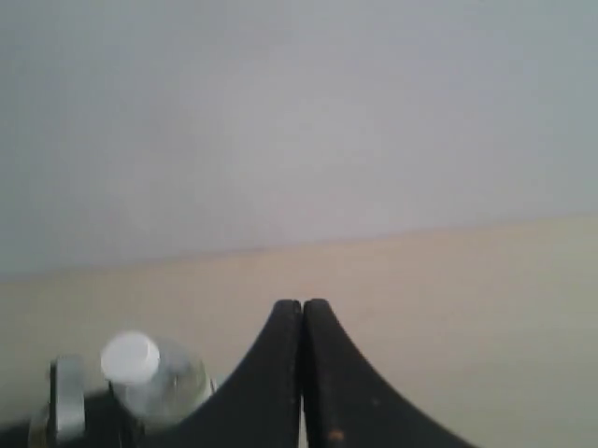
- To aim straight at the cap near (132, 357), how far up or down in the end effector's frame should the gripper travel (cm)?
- down: 15.2cm
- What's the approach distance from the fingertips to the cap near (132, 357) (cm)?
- 18.3cm
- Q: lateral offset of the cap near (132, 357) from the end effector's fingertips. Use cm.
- left: 12.2cm
